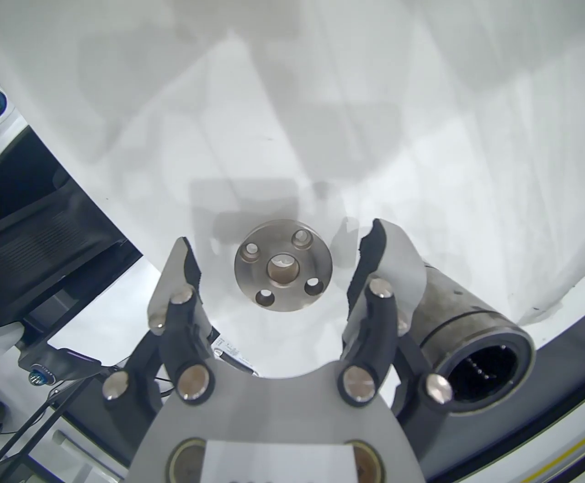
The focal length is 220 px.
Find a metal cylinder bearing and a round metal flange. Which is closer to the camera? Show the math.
Metal cylinder bearing: at (474, 340), depth ~ 8.0 cm
Round metal flange: at (283, 266), depth ~ 12.1 cm
Depths: 8.0 < 12.1
Closer to the camera: metal cylinder bearing
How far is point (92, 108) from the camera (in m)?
0.121
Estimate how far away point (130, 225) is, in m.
0.141
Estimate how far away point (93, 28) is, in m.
0.108
